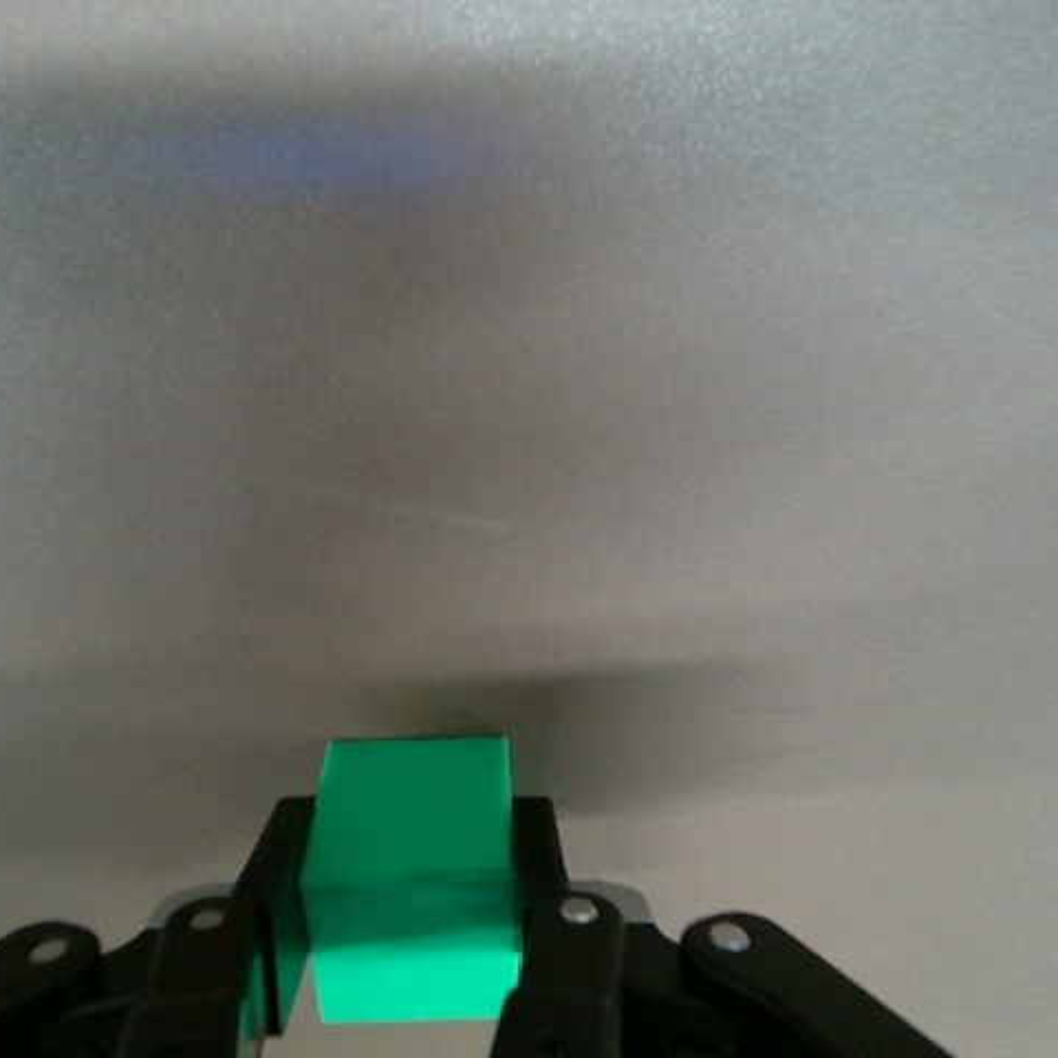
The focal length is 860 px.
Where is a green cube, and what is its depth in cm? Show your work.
Pixel: (408, 869)
Opposite edges: (300, 883), (512, 877)
Size in pixels = sqrt((512 - 300)**2 + (883 - 877)**2) = 212 px
Real size ~ 3.3 cm
Depth = focal length * real size / size in pixels = 860 * 3.3 / 212 = 13.4 cm
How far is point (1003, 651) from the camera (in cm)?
15.9
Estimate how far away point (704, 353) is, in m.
0.135
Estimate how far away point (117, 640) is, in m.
0.157
